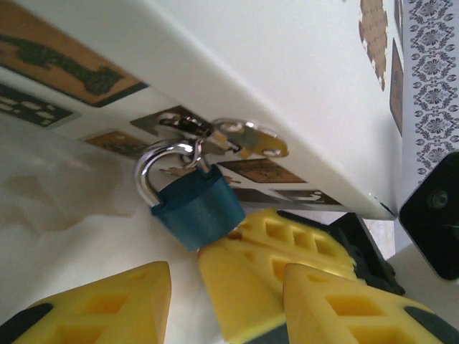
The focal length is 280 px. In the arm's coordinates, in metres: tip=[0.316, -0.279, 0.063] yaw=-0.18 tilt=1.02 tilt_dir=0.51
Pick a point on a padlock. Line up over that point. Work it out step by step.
Padlock: pixel (198, 207)
Spot straight below the gripper: (141, 259)
Offset right in the picture ≈ -0.013 m, after correcting for the viewing angle (in raw pixels, the point is right of the landing spot)
Offset up in the picture ≈ 0.023 m
Picture right, in the arm's axes = (cos(yaw), sin(yaw)) = (cos(-0.18), sin(-0.18)) = (0.984, -0.179)
Picture up, in the arm's axes = (-sin(yaw), cos(yaw)) = (0.179, 0.984)
Move = offset right × picture right + offset up × picture up = -0.013 × (0.984, -0.179) + 0.023 × (0.179, 0.984) = (-0.009, 0.025) m
New position = tip + move = (0.316, -0.279) + (-0.009, 0.025) = (0.307, -0.254) m
Length of the move = √((-0.009)² + 0.025²) = 0.027 m
Lined up already (within 0.02 m)? 0.027 ≥ 0.02, so no
